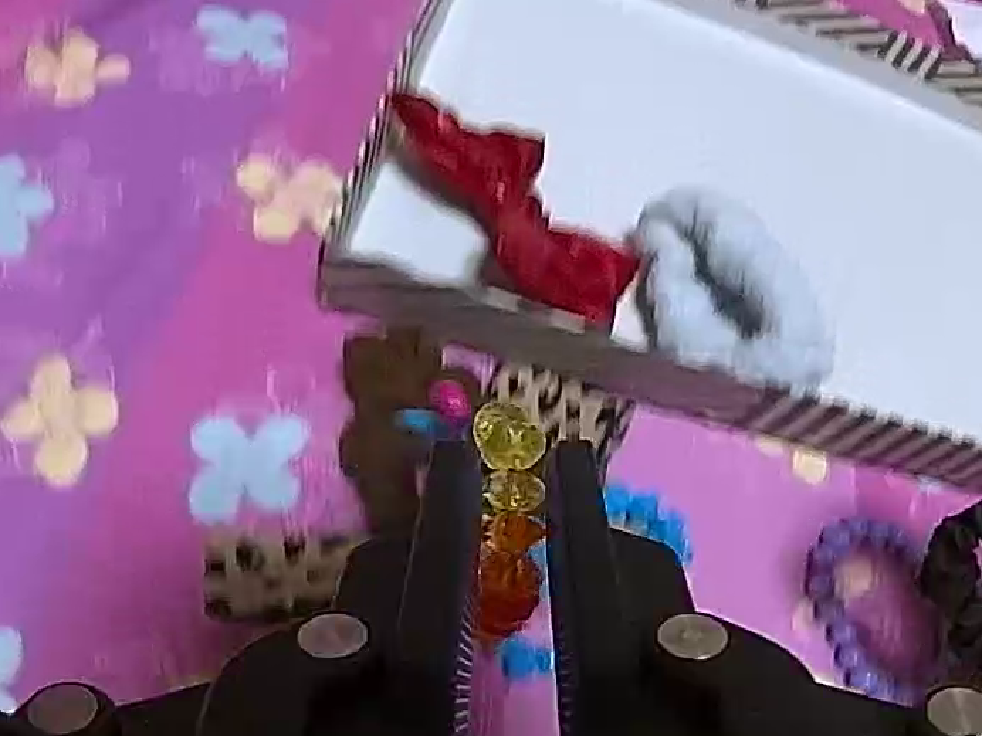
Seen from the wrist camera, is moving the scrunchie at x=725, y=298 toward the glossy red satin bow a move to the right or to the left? left
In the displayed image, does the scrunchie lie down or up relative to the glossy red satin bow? down
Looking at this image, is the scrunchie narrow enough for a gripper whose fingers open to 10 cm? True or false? true
